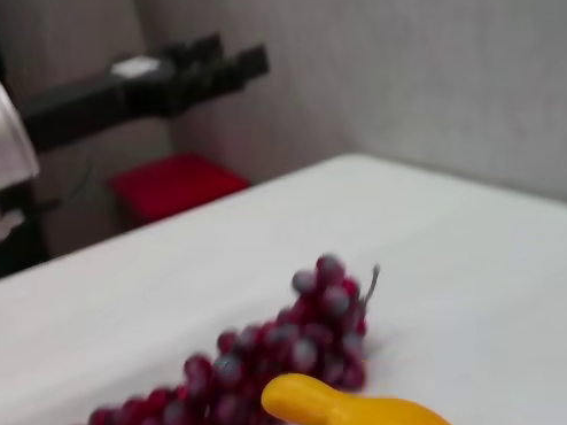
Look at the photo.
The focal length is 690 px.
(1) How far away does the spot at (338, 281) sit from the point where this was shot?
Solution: The spot at (338, 281) appears at a camera distance of 438 millimeters.
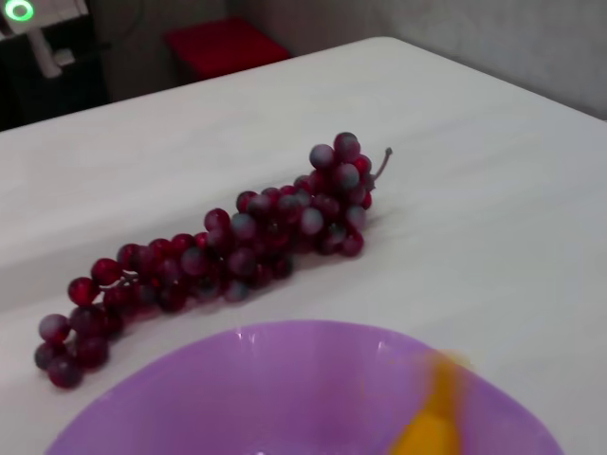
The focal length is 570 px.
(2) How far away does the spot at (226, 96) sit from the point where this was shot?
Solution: The spot at (226, 96) appears at a camera distance of 675 millimeters.
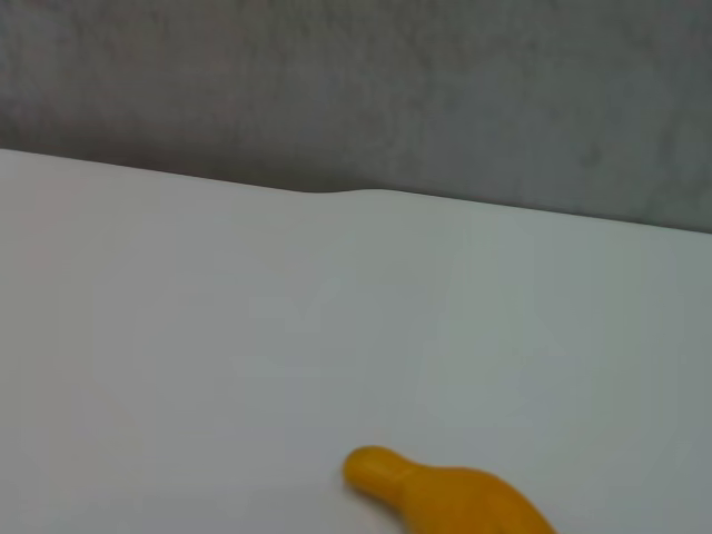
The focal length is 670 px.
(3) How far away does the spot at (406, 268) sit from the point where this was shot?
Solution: The spot at (406, 268) appears at a camera distance of 376 millimeters.
